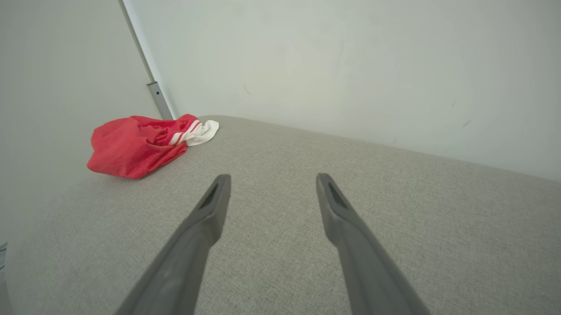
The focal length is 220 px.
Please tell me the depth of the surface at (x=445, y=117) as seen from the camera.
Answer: The camera is 408 mm from the surface at (x=445, y=117).
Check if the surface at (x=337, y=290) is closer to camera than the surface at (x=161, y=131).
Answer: Yes.
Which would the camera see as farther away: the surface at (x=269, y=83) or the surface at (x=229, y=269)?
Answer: Farther: the surface at (x=269, y=83)
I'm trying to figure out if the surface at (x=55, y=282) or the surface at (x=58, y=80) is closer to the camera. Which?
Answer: The surface at (x=55, y=282) is closest.
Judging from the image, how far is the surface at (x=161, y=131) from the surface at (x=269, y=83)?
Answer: Around 327 mm.
